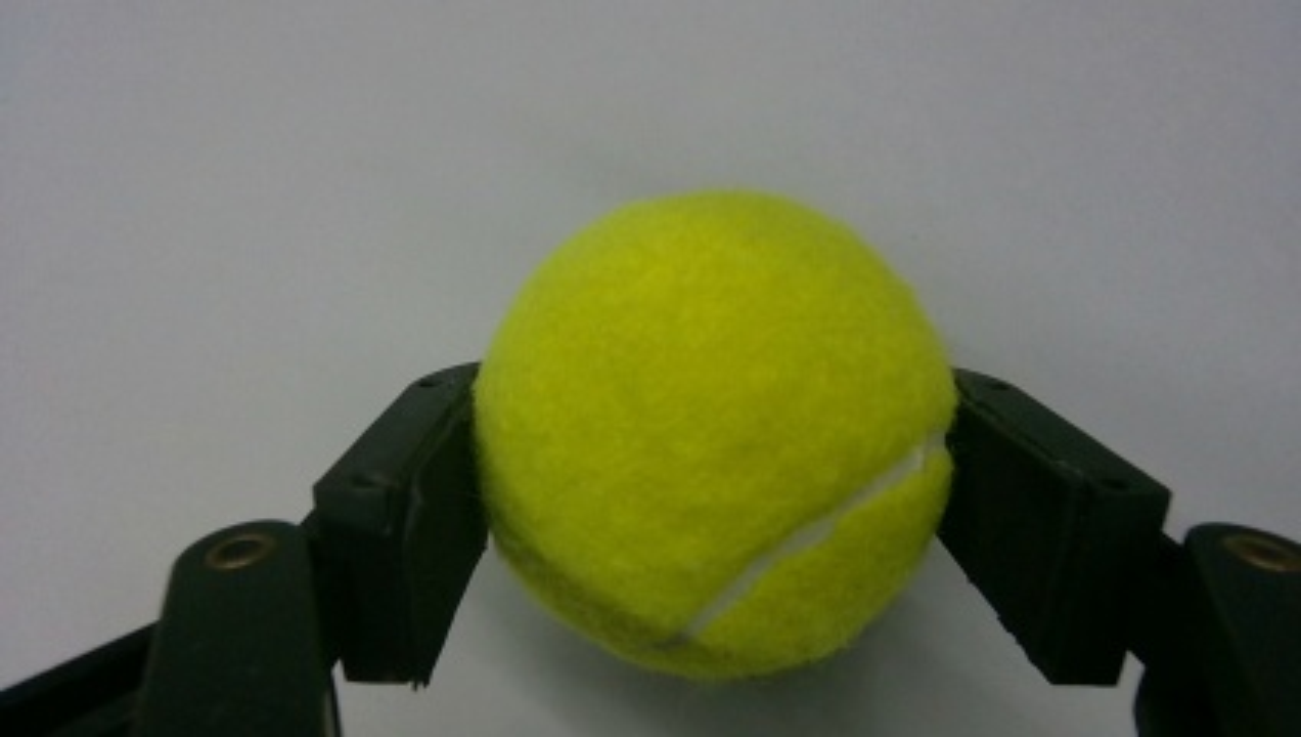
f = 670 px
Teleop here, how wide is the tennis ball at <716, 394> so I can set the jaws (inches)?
2.2 inches.
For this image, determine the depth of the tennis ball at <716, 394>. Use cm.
7.1 centimetres.
